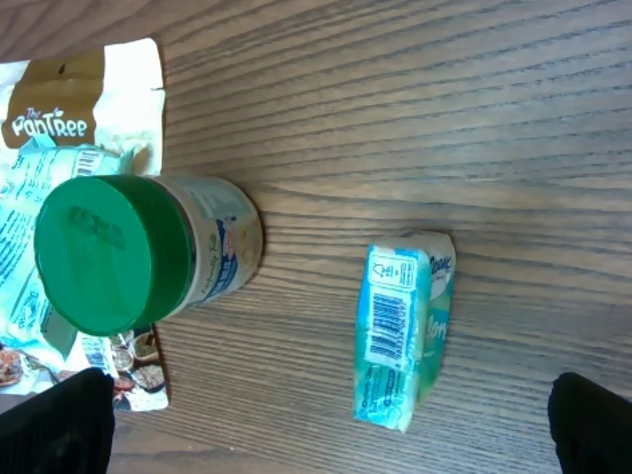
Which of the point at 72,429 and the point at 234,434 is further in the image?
the point at 234,434

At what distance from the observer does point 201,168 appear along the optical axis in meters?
0.255

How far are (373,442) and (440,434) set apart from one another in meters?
0.037

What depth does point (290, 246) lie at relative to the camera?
0.237 meters

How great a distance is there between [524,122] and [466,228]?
53 mm

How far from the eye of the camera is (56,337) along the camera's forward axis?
0.755 feet

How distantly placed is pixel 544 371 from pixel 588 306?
3.6cm

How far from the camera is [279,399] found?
0.252 meters

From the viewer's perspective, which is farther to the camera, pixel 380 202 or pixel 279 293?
pixel 279 293

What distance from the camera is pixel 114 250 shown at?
174 mm

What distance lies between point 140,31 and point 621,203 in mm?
270

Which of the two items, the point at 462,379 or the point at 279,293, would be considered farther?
the point at 279,293

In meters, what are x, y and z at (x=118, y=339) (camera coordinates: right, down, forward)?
(-0.119, 0.062, 0.268)

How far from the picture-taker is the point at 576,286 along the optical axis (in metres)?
0.181

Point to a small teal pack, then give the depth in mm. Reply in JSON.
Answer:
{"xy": [402, 329], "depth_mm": 163}

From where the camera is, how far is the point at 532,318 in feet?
0.623

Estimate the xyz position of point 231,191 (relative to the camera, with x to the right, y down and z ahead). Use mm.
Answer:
(-43, -24, 227)

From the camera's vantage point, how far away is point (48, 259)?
190mm
